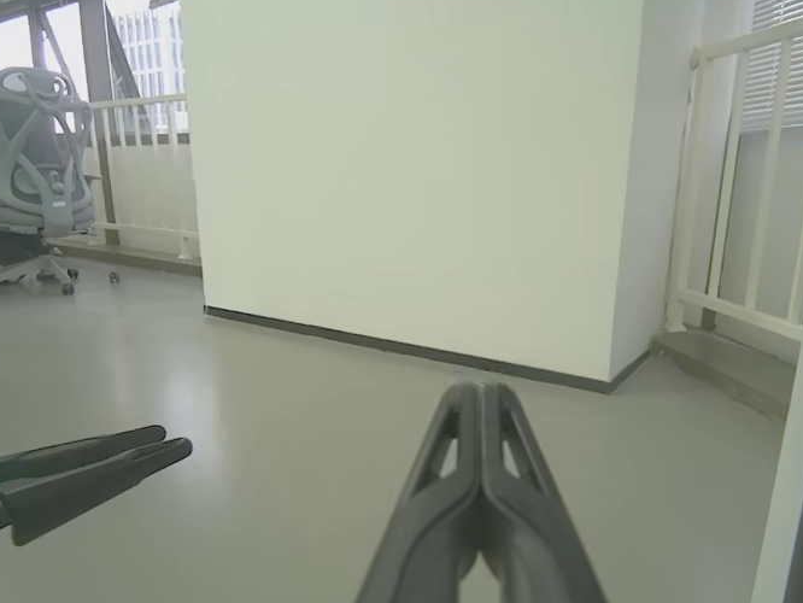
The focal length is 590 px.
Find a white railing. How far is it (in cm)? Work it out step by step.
Pixel: (749, 252)
Edges: (723, 315), (783, 23)
Apparent span = √((783 − 723)² + (315 − 23)²) = 298 px
Physical span ≈ 83.5 cm
Distance from the camera = focal length × physical span / apparent span = 590 × 83.5 / 298 = 165.3 cm
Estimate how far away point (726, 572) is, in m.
1.06
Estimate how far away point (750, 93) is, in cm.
169.4
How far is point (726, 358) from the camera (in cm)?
200.0
